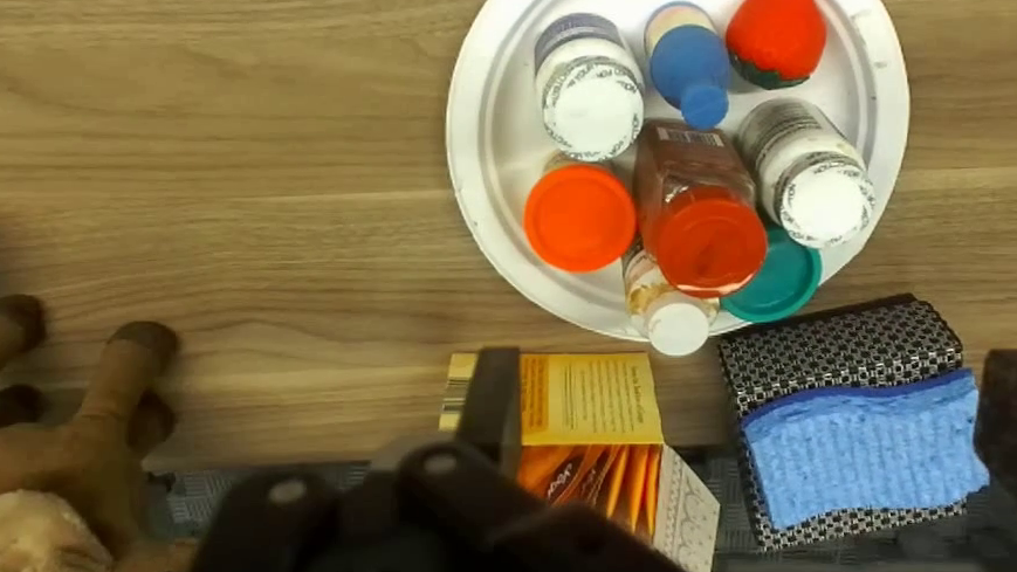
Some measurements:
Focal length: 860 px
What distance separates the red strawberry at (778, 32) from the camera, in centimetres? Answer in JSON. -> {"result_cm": 35.1}
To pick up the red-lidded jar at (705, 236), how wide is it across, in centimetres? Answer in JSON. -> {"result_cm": 5.0}
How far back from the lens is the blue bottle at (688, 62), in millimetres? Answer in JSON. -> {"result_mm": 348}
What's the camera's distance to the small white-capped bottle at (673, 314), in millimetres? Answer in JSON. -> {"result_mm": 371}
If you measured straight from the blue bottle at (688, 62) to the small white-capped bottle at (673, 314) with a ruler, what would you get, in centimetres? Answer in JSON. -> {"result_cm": 10.6}
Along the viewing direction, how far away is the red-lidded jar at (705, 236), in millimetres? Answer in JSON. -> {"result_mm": 343}
